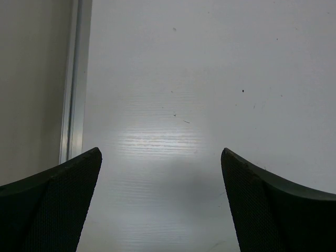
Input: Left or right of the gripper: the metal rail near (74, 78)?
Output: left
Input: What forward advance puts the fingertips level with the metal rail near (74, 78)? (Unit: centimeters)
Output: 21.8 cm
